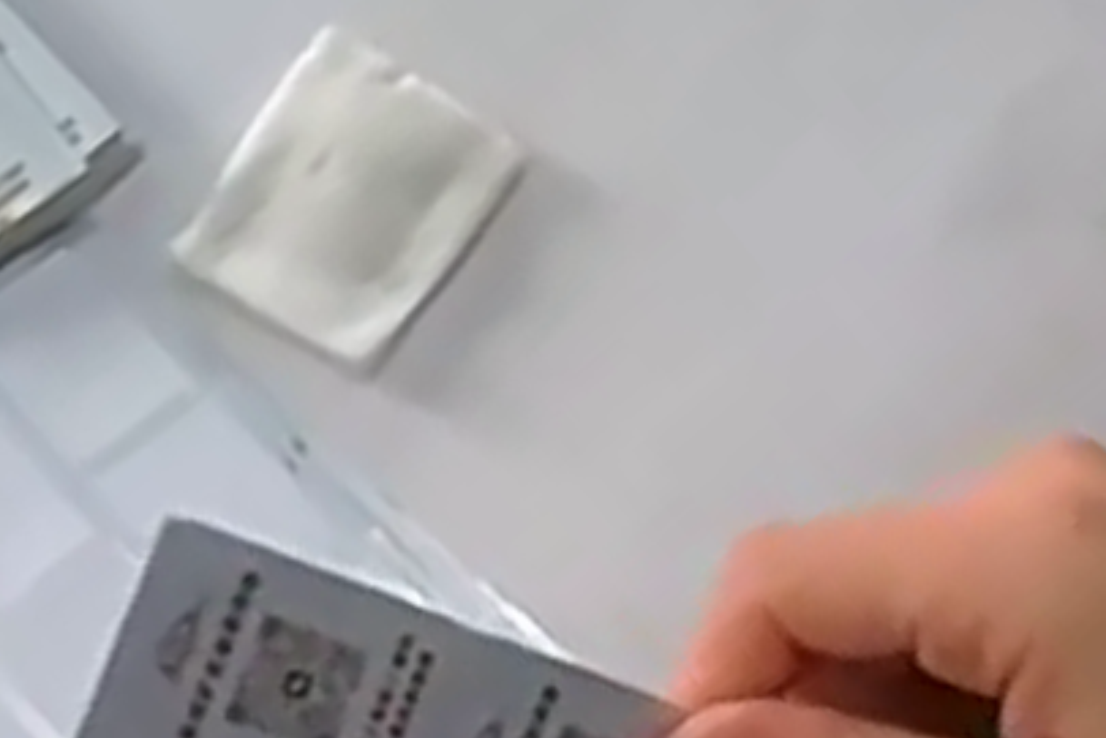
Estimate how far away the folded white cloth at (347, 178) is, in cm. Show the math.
Edges: (430, 82), (270, 325)
Actual size ~ 5.9 cm
Size in pixels = sqrt((430 - 270)**2 + (325 - 82)**2) = 291 px
Focal length ~ 2180 px
Distance = focal length * actual size / size in pixels = 2180 * 5.9 / 291 = 44.2 cm
